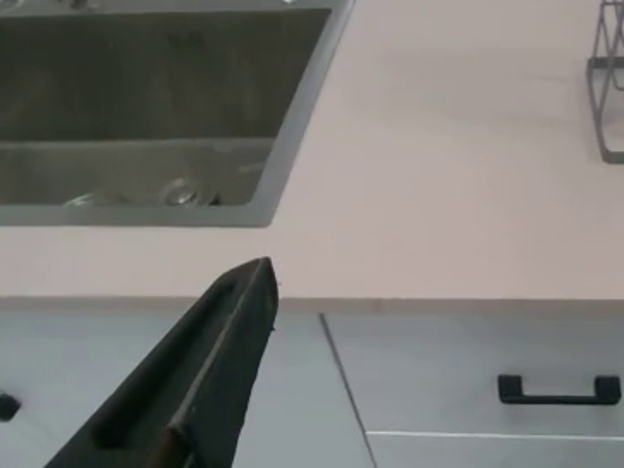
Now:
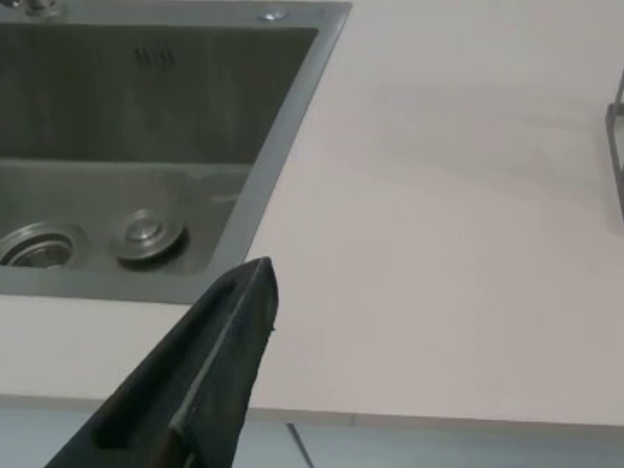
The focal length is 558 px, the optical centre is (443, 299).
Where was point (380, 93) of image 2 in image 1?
[389, 58]
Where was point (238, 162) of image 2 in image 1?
[261, 135]
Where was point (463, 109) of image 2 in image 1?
[461, 68]
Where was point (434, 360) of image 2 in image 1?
[444, 256]
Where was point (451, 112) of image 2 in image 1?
[450, 71]
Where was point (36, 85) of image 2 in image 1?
[79, 71]
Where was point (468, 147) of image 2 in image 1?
[466, 98]
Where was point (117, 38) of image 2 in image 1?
[151, 25]
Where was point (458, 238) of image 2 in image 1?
[460, 167]
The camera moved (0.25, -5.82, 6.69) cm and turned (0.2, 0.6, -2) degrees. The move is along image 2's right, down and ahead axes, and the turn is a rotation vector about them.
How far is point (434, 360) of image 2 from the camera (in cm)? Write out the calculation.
Match in image 1: (444, 256)
Lens distortion: small
Without the rotation = (444, 256) rotated by (-0.2, -0.6, 2) degrees = (440, 258)
Disparity in y = 258 − 360 = -102 px
Pixels from centre = 258 − 299 = -41 px
Depth = (focal length × move down − pixels from centre × move ahead) / disparity = (558 × (-5.82) − (-41) × 6.69) / (-102) = (-3247.56 − (-274.29)) / (-102) = -2973.27 / (-102) = 29.1 cm
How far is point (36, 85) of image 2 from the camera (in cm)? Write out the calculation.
Match in image 1: (79, 71)
Lens distortion: too large to triangulate
Depth ≈ 59.8 cm
